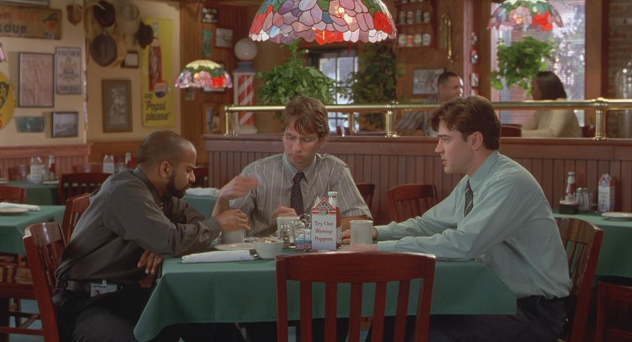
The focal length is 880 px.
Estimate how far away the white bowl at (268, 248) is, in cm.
307.6
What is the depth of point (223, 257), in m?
3.027
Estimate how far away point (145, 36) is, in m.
11.609
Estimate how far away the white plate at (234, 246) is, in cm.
331.6
